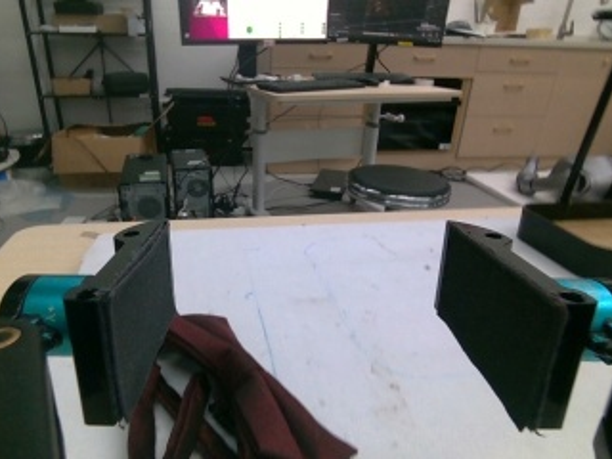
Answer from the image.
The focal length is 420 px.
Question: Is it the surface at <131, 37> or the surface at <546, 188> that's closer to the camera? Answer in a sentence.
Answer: I'd say the surface at <546, 188>.

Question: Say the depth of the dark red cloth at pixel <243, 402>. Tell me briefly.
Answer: About 0.175 m from the camera.

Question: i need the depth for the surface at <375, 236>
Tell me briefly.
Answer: About 0.398 m from the camera.

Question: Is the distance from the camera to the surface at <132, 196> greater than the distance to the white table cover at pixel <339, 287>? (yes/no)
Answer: Yes

